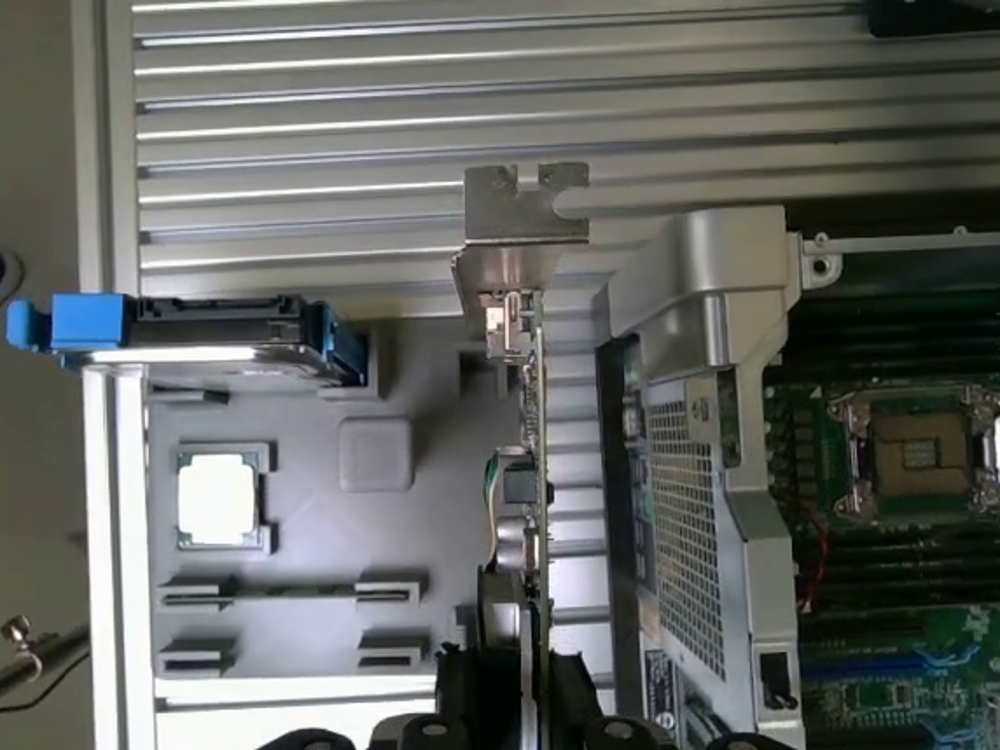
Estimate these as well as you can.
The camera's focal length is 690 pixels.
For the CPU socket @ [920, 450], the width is 0.08 meters.
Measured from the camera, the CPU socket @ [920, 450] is 0.39 meters away.
